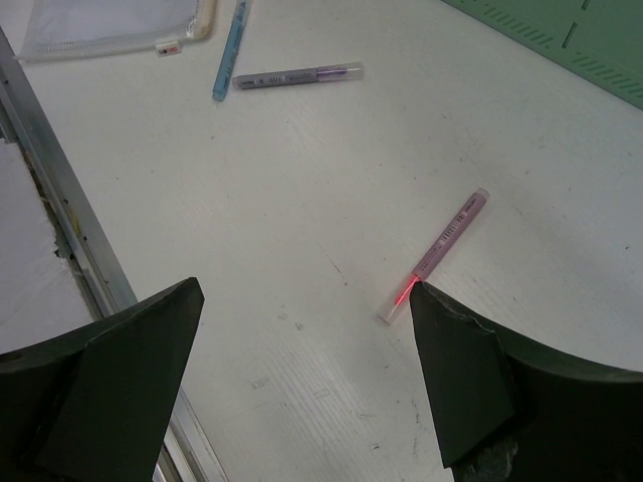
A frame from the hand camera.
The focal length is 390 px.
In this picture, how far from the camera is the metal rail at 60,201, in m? About 0.392 m from the camera.
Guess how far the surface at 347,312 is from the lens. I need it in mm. It's about 295 mm away.
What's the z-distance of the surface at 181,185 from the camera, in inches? It's roughly 14.0 in from the lens.
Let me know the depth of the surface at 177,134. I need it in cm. It's roughly 37.0 cm from the lens.
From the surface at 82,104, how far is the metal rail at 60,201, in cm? Close to 10.4 cm.
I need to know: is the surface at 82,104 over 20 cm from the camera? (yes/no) Yes
